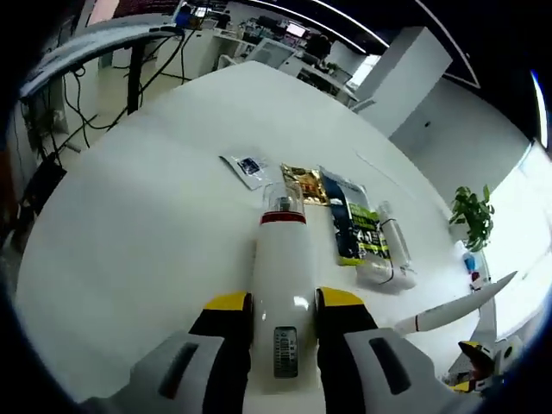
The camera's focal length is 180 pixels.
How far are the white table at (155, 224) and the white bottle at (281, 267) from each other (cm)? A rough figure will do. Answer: 11 cm
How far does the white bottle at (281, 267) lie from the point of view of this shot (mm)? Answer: About 103 mm.
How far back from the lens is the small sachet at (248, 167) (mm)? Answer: I'd estimate 219 mm.
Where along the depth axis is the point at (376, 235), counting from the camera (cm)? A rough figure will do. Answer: Roughly 26 cm from the viewpoint.
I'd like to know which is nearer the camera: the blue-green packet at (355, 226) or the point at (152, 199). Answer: The point at (152, 199) is closer.
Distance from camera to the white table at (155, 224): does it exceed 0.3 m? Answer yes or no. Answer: no
